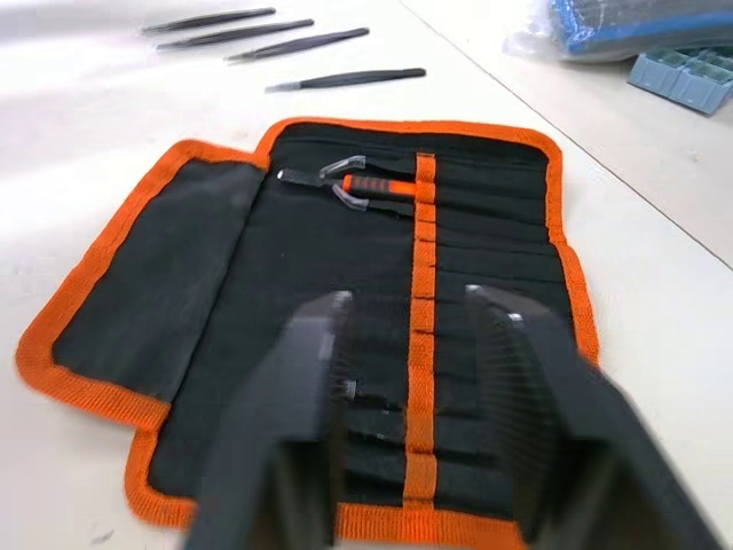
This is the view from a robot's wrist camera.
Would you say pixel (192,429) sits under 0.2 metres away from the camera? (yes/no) Yes
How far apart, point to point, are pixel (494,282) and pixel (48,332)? The distance is about 177 millimetres.
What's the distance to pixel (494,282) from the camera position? About 200 millimetres.
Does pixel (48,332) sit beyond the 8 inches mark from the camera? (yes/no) No
